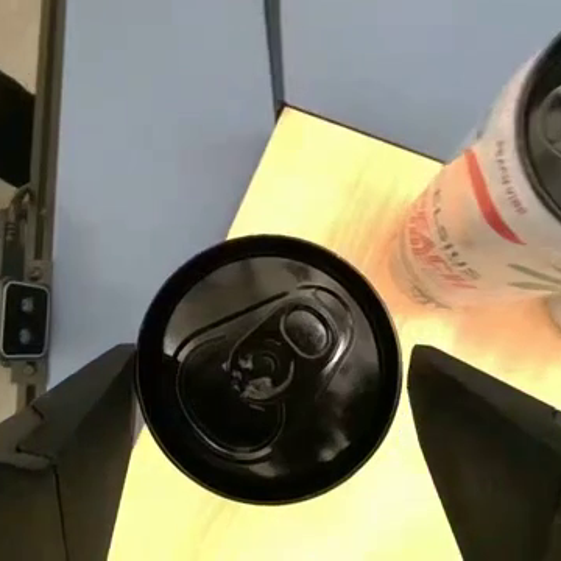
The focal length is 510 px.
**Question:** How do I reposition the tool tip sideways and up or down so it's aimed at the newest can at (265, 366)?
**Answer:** Left: 4 mm / up: 0 mm.

